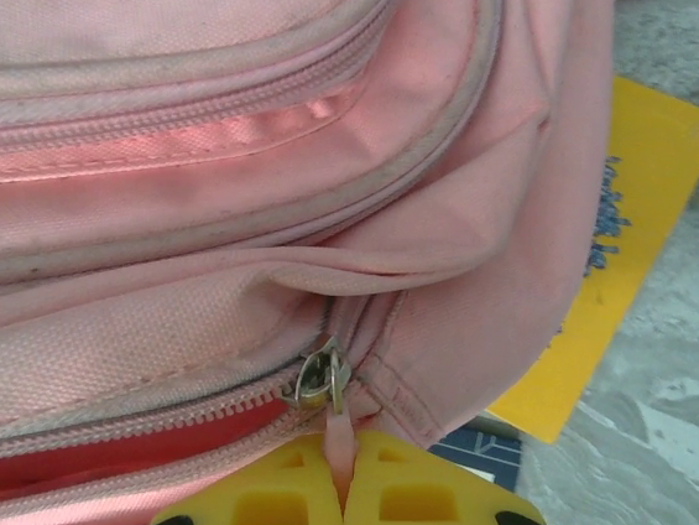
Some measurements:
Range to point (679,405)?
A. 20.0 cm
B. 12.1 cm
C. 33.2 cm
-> A
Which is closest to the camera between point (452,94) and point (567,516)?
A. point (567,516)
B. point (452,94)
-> B
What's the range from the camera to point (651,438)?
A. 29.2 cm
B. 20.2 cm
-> B
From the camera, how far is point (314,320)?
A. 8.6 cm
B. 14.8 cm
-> A
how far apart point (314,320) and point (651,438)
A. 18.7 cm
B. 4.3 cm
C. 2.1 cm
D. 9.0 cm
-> A
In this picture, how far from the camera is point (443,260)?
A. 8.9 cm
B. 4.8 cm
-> A
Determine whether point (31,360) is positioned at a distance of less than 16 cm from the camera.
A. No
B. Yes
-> B
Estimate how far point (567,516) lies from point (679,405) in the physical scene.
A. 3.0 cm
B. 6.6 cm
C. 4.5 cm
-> B
